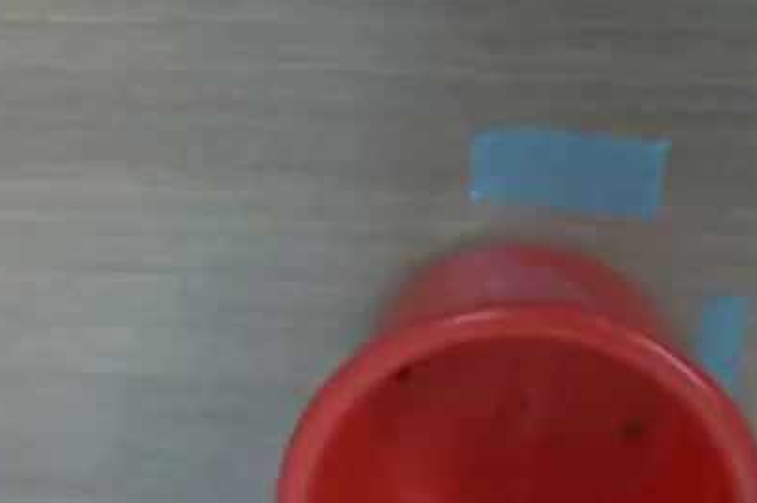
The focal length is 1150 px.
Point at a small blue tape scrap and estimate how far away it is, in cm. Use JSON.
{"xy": [525, 163], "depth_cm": 27.2}
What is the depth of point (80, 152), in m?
0.286
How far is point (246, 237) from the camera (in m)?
0.288
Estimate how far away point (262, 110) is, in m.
0.276
